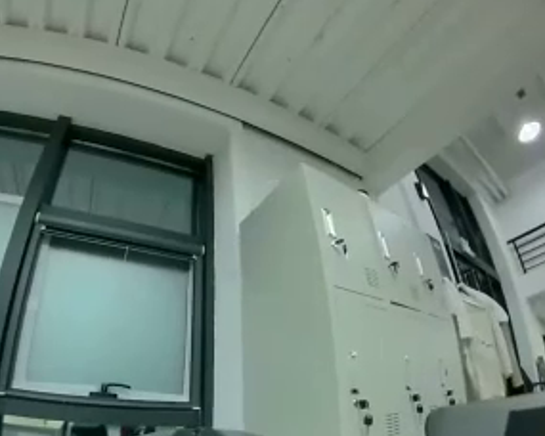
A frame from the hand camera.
point (27, 377) range from camera (centimetres) = 72
point (111, 230) range from camera (centimetres) = 120
point (253, 98) range from camera (centimetres) = 195
point (117, 211) range from camera (centimetres) = 146
point (337, 73) range from camera (centimetres) = 197
point (192, 64) range from camera (centimetres) = 172
depth at point (314, 43) (centimetres) = 178
